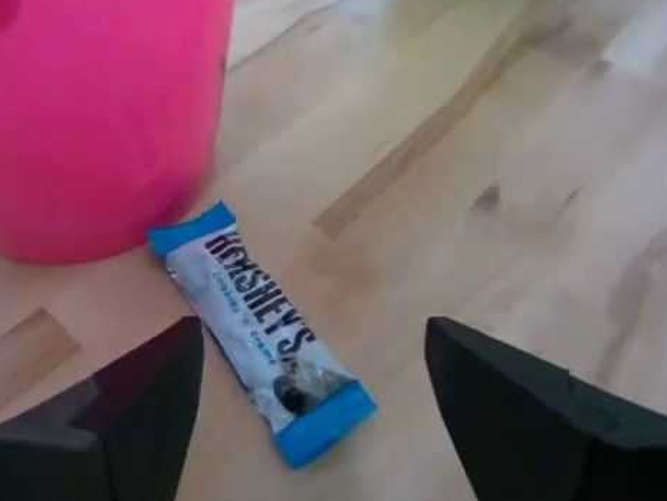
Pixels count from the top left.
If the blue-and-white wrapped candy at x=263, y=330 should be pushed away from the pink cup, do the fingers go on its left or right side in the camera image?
Left

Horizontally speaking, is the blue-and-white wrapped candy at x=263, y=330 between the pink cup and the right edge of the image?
Yes

